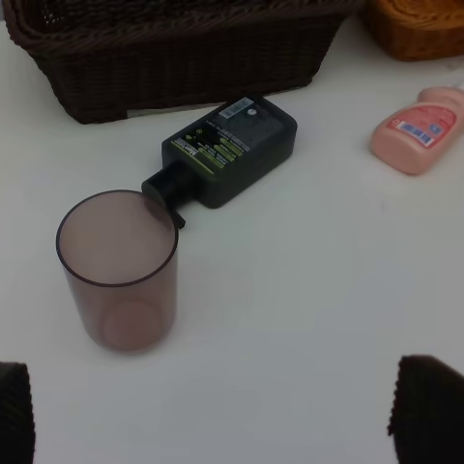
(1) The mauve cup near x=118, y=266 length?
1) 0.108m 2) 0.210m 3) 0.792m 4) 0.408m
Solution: 1
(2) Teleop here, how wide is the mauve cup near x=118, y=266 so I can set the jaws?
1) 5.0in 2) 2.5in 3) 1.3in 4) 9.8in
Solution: 2
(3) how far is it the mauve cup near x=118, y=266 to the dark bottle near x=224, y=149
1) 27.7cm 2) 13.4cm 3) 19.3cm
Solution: 2
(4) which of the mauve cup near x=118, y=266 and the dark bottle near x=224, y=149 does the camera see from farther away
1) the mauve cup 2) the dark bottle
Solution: 2
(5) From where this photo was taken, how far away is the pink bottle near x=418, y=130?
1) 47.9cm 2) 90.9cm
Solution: 1
